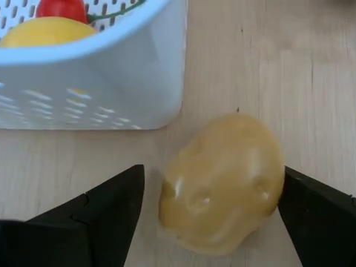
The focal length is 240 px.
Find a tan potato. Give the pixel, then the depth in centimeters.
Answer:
(220, 181), 8.3 centimeters

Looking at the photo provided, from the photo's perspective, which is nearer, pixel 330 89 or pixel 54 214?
pixel 54 214

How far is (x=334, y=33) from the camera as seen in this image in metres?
0.122

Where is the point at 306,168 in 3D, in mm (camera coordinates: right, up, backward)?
(59, -16, -108)

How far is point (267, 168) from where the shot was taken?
84mm

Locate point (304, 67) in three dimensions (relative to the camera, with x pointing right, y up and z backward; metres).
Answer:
(0.064, 0.033, -0.120)

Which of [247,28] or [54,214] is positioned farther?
[247,28]

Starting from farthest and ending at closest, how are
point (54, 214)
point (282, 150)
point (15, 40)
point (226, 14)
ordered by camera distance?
point (226, 14)
point (282, 150)
point (15, 40)
point (54, 214)

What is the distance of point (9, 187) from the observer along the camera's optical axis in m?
0.122

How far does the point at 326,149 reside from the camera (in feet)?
0.358

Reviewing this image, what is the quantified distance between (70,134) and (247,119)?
3.48 inches

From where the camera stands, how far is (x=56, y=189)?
11.9 cm

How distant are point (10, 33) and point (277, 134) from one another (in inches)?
4.69

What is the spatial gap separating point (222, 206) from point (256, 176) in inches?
0.62

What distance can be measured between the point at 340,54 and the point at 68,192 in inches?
6.04

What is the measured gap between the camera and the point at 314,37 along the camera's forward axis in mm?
123

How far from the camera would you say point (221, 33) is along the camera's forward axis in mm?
129

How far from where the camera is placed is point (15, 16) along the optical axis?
0.463 ft
